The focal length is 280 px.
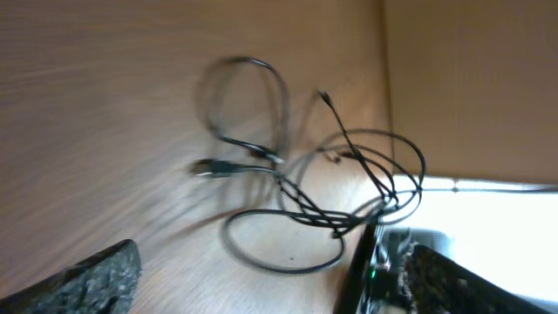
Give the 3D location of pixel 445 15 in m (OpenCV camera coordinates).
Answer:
(0.399, -0.344, 0.676)

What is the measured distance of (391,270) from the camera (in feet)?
1.662

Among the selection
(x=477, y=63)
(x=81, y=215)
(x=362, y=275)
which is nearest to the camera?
(x=81, y=215)

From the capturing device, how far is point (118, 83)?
14.3cm

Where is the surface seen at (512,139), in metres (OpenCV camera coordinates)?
(0.605, -0.048, 0.729)

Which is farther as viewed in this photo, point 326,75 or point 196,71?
point 326,75

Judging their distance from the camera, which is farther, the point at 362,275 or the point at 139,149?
the point at 362,275

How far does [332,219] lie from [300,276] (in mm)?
94

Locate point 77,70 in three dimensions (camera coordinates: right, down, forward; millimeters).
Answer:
(-92, -40, 127)

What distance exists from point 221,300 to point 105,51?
0.595 feet

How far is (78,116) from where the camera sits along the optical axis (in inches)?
5.04

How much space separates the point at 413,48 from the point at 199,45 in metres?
0.718

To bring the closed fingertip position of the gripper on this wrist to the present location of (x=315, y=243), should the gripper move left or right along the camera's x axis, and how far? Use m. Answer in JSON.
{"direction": "right", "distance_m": 0.046}

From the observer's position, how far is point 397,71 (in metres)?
0.785

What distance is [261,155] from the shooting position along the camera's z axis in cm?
25.5

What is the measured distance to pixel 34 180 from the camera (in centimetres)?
11.4

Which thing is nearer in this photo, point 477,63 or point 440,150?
point 477,63

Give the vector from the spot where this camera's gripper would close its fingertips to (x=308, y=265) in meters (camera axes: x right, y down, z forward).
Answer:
(0.036, 0.098, 0.251)

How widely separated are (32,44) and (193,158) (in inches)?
3.82

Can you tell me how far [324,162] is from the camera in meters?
0.387

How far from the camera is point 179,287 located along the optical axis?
178 millimetres

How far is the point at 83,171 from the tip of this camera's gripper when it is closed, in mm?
100

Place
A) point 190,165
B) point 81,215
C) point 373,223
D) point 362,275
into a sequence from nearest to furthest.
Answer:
point 81,215 → point 190,165 → point 362,275 → point 373,223

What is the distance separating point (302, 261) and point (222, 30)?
25.7cm

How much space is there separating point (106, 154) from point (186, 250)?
0.261ft

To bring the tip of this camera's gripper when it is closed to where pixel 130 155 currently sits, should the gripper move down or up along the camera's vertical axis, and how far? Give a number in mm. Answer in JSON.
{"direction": "up", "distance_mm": 35}

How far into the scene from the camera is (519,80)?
0.666 meters
